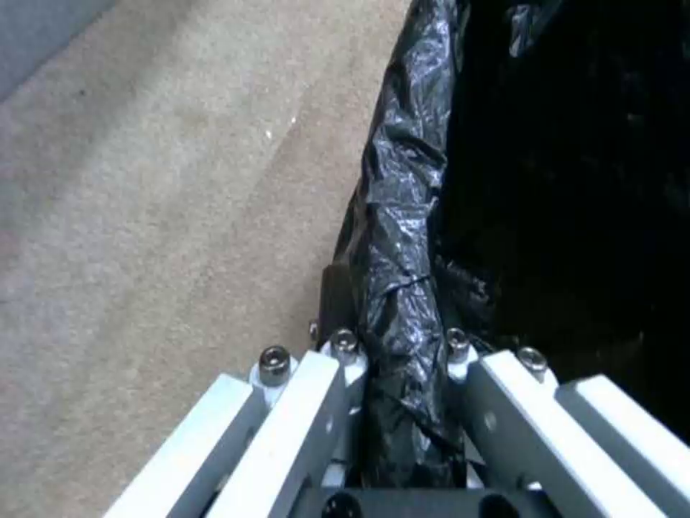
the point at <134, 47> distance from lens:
0.377 m.
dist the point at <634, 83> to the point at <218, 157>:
0.333 m.
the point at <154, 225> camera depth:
0.328 m.
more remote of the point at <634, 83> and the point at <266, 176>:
The point at <266, 176>.
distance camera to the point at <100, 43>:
0.369 m.
